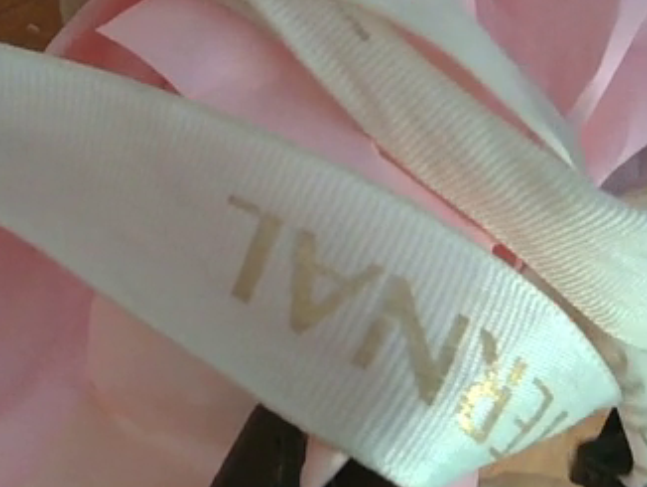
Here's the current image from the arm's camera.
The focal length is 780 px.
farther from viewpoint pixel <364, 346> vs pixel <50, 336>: Pixel <50, 336>.
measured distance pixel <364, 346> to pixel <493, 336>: 1.4cm.
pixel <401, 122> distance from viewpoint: 9.2cm.
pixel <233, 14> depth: 9.2cm.
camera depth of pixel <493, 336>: 8.3cm.
